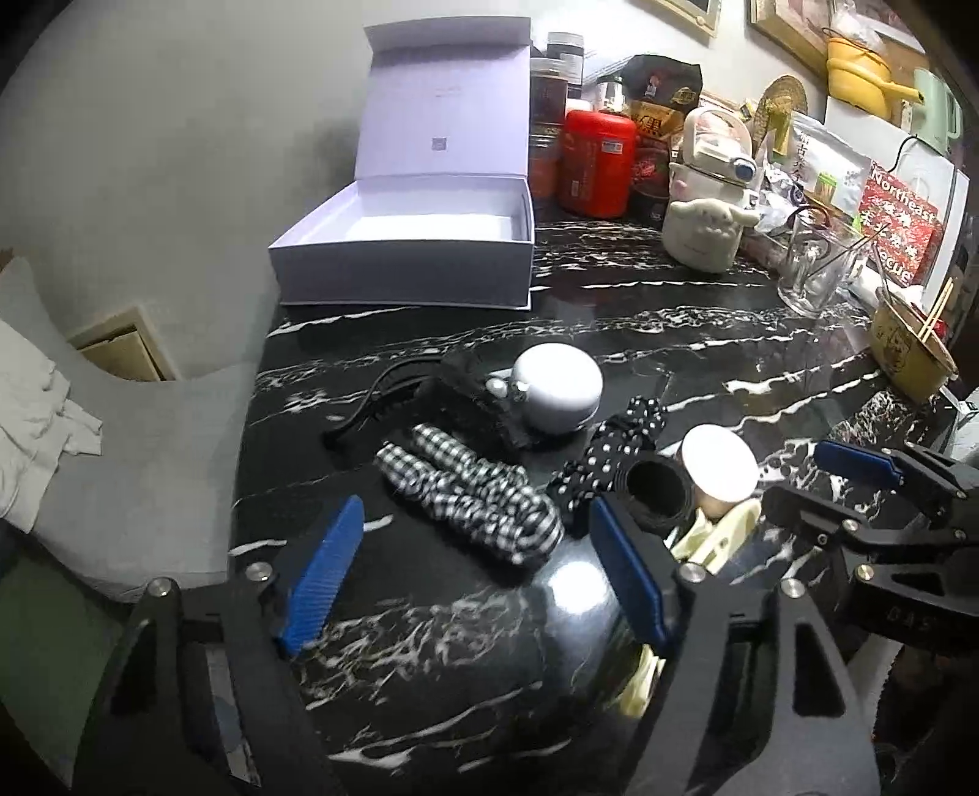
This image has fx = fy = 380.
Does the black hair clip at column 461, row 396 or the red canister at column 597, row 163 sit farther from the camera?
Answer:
the red canister
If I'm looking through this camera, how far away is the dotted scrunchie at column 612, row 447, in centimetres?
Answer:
17 cm
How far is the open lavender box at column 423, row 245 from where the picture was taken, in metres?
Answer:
0.26 m
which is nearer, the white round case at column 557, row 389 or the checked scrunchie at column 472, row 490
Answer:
the checked scrunchie
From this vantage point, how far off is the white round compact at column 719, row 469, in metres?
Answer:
0.16 m
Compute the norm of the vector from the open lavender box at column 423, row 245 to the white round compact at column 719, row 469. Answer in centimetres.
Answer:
24 cm
